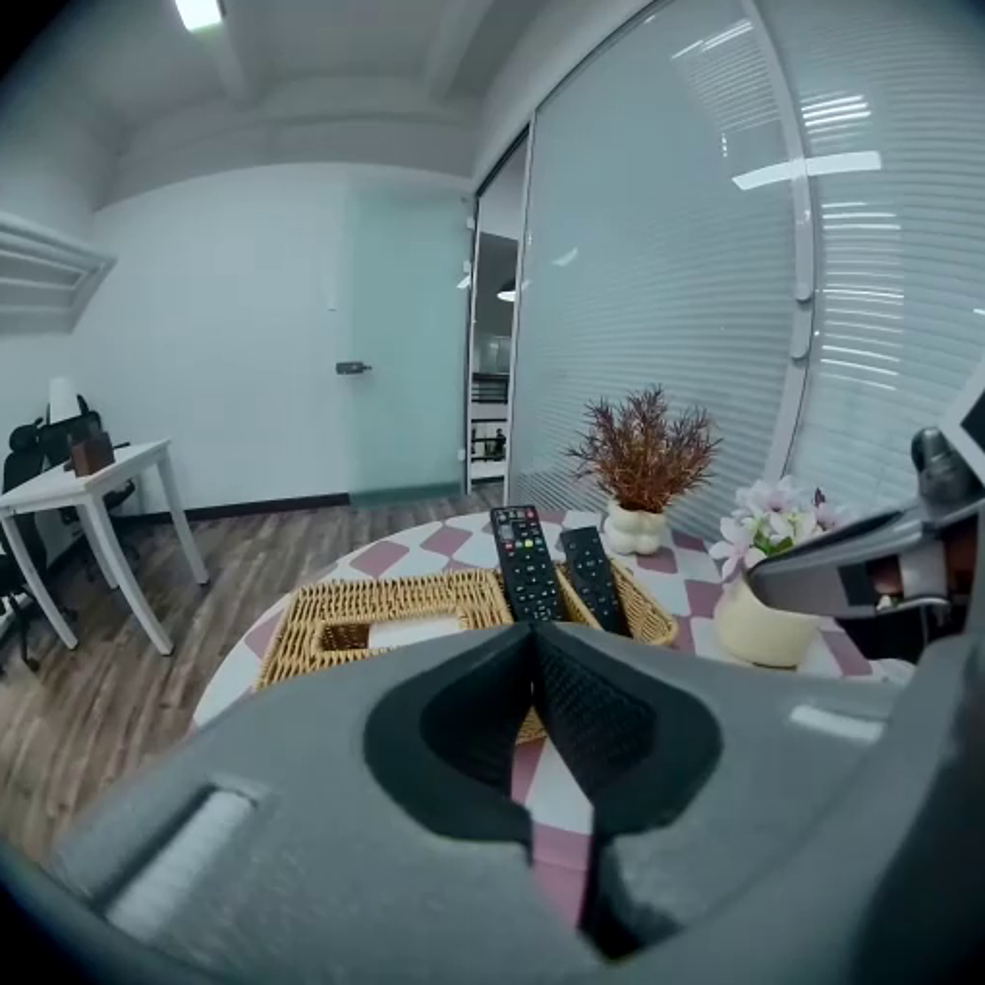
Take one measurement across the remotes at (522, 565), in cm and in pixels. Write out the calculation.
Real span ≈ 5.0 cm
Opposite edges: (500, 571), (551, 558)
Apparent span = √((551 - 500)² + (571 - 558)²) = 53 px
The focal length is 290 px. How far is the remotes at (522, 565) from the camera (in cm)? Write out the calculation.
Depth = focal length × real span / apparent span = 290 × 5.0 / 53 = 27.4 cm
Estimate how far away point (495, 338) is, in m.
2.164
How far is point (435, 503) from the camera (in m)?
2.214
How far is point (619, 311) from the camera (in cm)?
70.3
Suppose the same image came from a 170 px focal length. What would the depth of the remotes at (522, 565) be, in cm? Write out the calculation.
Depth = focal length × real span / apparent span = 170 × 5.0 / 53 = 16.0 cm
